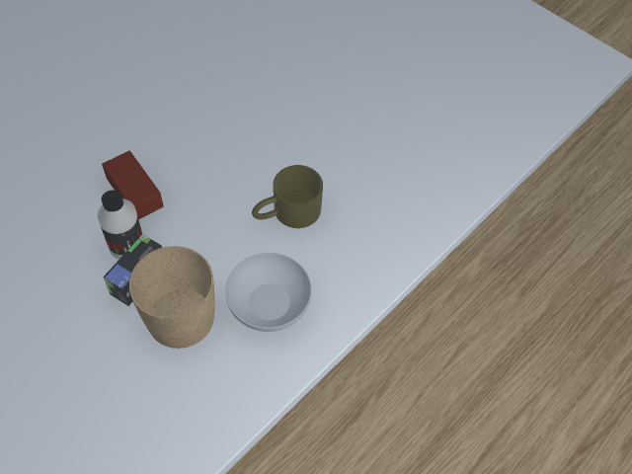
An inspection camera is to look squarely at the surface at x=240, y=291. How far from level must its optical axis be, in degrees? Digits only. 56
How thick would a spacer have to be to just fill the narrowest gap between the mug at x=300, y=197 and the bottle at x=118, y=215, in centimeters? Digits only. 17.3
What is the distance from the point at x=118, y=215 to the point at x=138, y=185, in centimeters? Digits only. 12.1
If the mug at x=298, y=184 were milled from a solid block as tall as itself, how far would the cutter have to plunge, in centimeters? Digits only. 6.4
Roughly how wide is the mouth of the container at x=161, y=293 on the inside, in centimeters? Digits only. 11.1
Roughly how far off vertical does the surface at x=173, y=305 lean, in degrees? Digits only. 90
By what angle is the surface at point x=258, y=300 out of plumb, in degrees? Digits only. 90
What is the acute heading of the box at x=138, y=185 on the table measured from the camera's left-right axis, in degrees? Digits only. 55
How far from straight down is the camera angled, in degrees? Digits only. 33
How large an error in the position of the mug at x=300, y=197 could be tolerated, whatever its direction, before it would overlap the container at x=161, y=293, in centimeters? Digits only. 13.9
